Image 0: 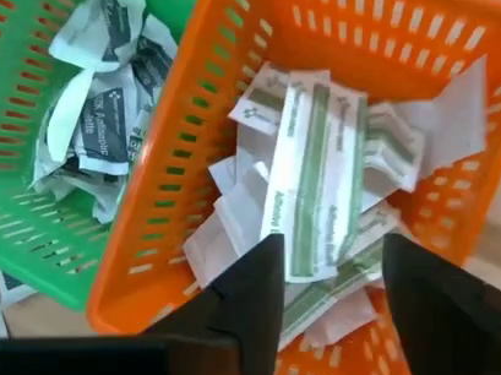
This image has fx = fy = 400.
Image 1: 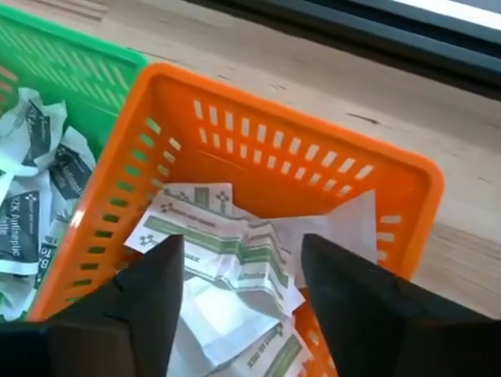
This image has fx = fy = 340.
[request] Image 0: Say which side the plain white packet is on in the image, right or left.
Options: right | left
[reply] right
